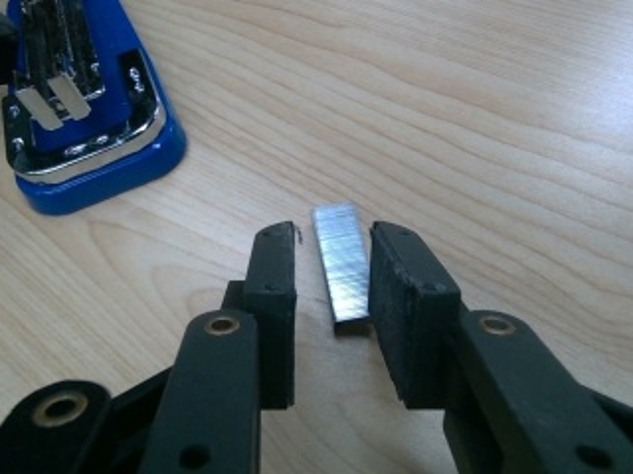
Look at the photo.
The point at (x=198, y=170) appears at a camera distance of 15 centimetres.
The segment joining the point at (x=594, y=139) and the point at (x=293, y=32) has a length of 12 centimetres.
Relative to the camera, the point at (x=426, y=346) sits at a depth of 8 centimetres.
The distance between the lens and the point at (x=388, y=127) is 15 centimetres.
